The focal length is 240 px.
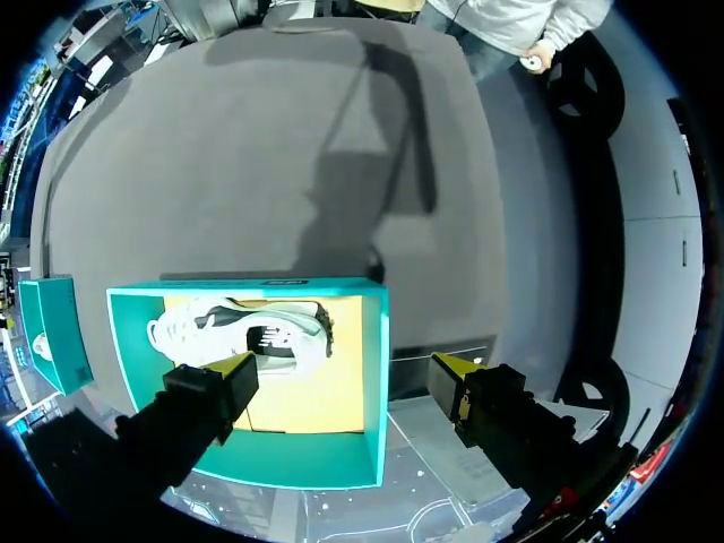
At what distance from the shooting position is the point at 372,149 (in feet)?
1.165

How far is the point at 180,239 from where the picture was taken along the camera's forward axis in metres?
0.330

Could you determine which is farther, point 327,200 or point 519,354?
point 519,354

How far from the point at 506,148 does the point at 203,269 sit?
625 millimetres

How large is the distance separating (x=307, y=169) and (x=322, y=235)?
11.0 centimetres

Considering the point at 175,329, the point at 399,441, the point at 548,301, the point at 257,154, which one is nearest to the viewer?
the point at 175,329

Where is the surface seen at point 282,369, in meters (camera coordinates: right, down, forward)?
(-0.087, 0.120, 0.266)

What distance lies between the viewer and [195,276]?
1.102 feet

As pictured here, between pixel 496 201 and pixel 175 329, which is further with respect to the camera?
pixel 496 201

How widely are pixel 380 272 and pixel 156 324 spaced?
1.242 feet

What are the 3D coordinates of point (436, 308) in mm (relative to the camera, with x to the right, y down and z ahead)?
(136, 62, 379)

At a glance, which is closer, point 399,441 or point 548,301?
point 399,441

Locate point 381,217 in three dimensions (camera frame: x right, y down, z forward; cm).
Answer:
(4.3, -8.2, 36.2)

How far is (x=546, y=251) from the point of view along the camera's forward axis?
0.404 meters

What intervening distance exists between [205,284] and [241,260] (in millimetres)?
90

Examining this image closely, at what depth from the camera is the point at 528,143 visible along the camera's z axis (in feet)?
1.274

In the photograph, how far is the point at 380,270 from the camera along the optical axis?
36.6 cm

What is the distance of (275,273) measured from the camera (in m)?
0.350

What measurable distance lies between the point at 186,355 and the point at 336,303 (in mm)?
249

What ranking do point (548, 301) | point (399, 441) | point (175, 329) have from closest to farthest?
point (175, 329) → point (399, 441) → point (548, 301)

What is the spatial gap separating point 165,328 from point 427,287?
16.58 inches

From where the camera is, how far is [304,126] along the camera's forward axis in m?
0.341

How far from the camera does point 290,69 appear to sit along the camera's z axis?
1.078 ft
